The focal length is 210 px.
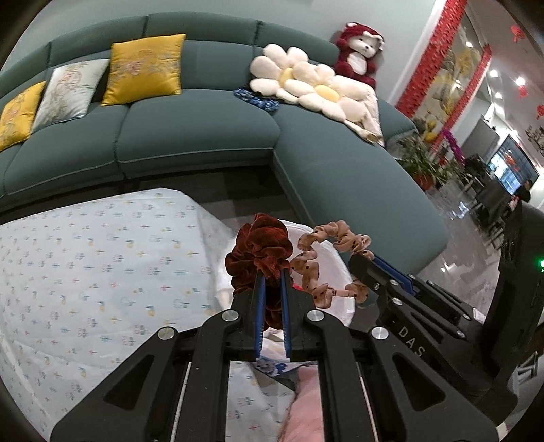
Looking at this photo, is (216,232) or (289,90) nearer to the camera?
(216,232)

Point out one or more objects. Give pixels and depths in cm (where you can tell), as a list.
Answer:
- red scrunchie (260, 252): 13.2 cm
- table (85, 272)

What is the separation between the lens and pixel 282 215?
1098 mm

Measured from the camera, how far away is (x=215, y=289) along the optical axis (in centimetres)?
33.5

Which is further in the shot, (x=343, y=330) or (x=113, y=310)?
(x=113, y=310)

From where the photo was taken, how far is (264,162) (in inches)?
38.19

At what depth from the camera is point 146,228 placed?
1.195ft

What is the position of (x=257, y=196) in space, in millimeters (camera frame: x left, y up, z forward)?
(80, 133, 1133)

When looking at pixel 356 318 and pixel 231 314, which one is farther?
pixel 356 318

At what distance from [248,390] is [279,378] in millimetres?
183

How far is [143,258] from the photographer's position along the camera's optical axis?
1.070ft

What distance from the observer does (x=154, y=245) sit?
34.8 cm

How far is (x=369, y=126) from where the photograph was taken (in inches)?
42.00

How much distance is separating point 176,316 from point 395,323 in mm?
313

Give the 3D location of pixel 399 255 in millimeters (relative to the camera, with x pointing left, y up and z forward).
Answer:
(-421, -114, 599)

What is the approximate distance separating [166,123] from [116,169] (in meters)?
0.273

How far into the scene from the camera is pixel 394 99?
126.8cm

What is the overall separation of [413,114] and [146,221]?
2168mm
